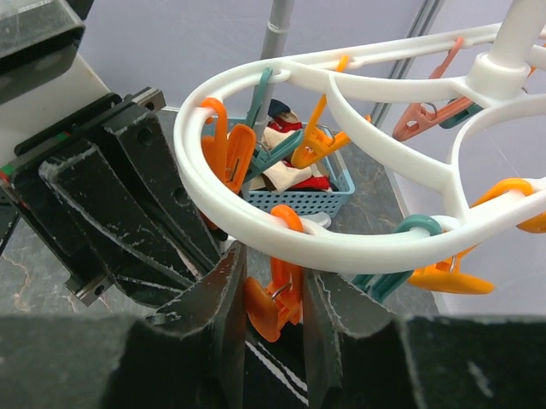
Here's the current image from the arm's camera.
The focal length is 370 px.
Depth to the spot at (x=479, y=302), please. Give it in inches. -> 23.2 in
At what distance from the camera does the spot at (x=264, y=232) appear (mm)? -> 106 mm
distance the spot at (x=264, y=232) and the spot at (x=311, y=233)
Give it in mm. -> 13 mm
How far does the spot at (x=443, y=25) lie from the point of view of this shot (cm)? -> 76.6 cm
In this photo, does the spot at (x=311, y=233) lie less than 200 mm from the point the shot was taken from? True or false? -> True
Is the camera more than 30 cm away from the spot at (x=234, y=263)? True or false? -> False
